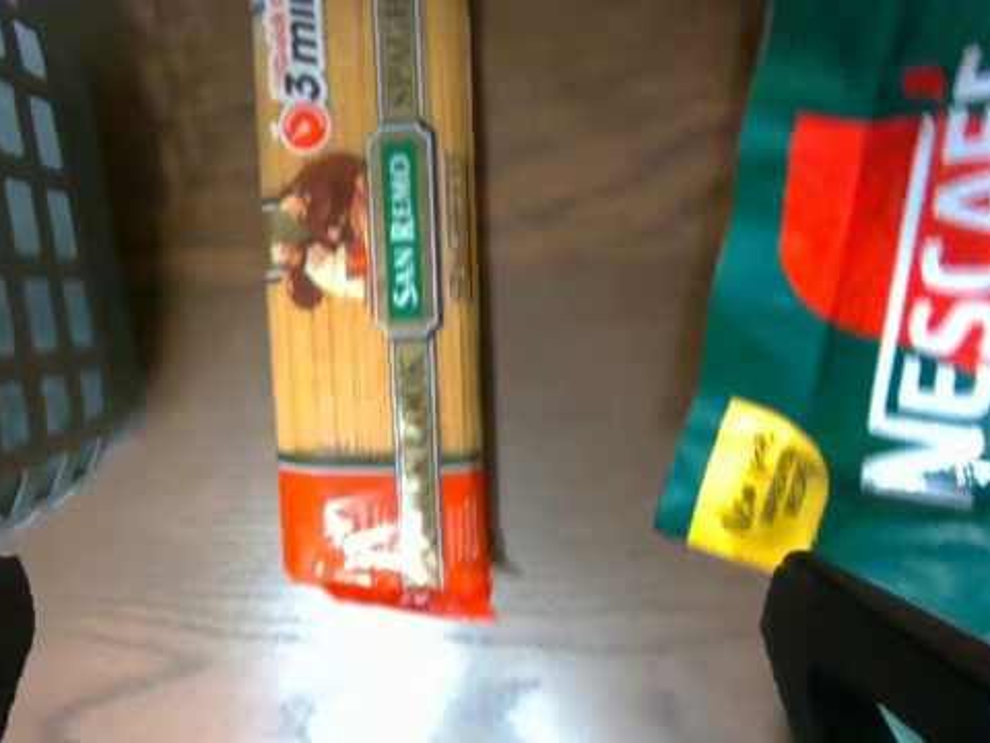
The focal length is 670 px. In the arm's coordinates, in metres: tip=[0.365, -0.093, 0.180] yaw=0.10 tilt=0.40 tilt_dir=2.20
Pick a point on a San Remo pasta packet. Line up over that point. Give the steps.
San Remo pasta packet: pixel (380, 310)
Spot straight below the gripper: (501, 414)
Error right in the image ≈ -0.045 m
Error up in the image ≈ 0.044 m
Image right, in the arm's axes = (cos(yaw), sin(yaw)) = (cos(0.10), sin(0.10)) = (0.995, 0.100)
Image up, in the arm's axes = (-sin(yaw), cos(yaw)) = (-0.100, 0.995)
Move = error right × image right + error up × image up = -0.045 × (0.995, 0.100) + 0.044 × (-0.100, 0.995) = (-0.049, 0.039) m
Target = tip + move = (0.365, -0.093) + (-0.049, 0.039) = (0.316, -0.054) m
Length of the move = √((-0.049)² + 0.039²) = 0.063 m
Lined up already (within 0.02 m)? 0.063 ≥ 0.02, so no
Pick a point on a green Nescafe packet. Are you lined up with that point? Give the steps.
Green Nescafe packet: pixel (906, 351)
Spot straight below the gripper: (501, 414)
Error right in the image ≈ 0.121 m
Error up in the image ≈ 0.032 m
Image right, in the arm's axes = (cos(yaw), sin(yaw)) = (cos(0.10), sin(0.10)) = (0.995, 0.100)
Image up, in the arm's axes = (-sin(yaw), cos(yaw)) = (-0.100, 0.995)
Move = error right × image right + error up × image up = 0.121 × (0.995, 0.100) + 0.032 × (-0.100, 0.995) = (0.117, 0.044) m
Target = tip + move = (0.365, -0.093) + (0.117, 0.044) = (0.482, -0.049) m
Length of the move = √(0.117² + 0.044²) = 0.125 m
Lined up (within 0.02 m)? 0.125 ≥ 0.02, so no
